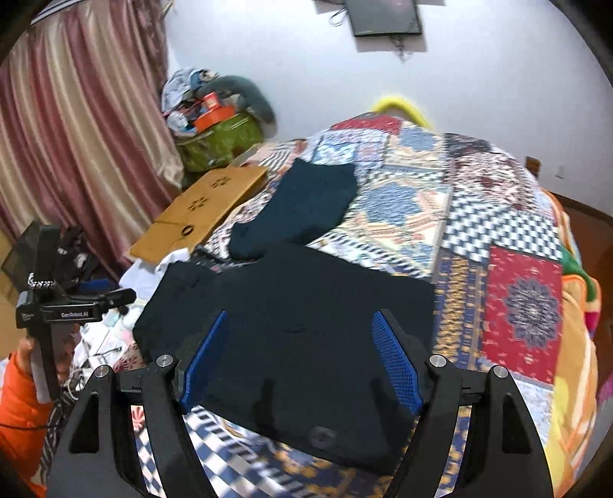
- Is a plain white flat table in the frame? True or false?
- false
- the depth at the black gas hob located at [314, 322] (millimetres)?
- no black gas hob in view
